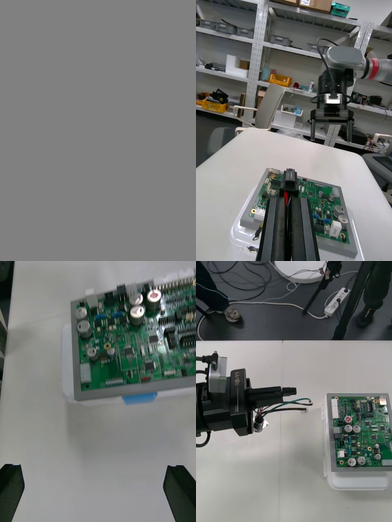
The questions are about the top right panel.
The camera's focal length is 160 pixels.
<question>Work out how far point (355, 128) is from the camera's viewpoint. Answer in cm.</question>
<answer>about 315.5 cm</answer>
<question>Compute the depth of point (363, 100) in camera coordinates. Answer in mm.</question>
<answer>about 2605 mm</answer>
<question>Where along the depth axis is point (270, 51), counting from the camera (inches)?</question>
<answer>about 118.2 in</answer>
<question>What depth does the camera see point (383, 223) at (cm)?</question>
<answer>about 52.5 cm</answer>
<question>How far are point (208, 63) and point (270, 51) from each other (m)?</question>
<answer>about 1.221 m</answer>
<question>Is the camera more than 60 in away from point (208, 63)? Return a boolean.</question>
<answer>true</answer>
